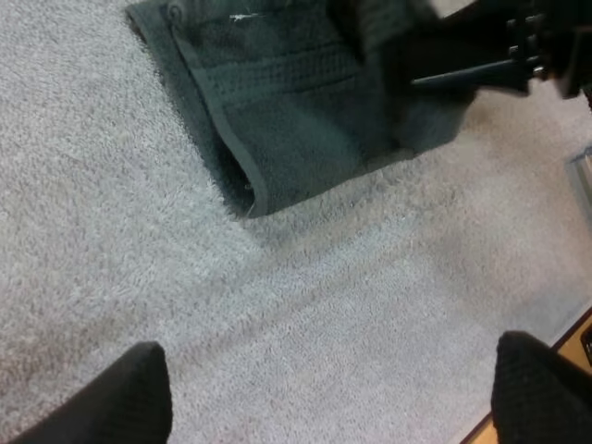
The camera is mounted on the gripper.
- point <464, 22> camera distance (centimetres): 26.8
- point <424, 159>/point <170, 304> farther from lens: point <424, 159>
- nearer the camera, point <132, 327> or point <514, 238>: point <132, 327>
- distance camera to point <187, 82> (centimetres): 31.9
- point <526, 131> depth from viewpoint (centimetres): 51.8
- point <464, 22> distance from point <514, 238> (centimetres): 24.9
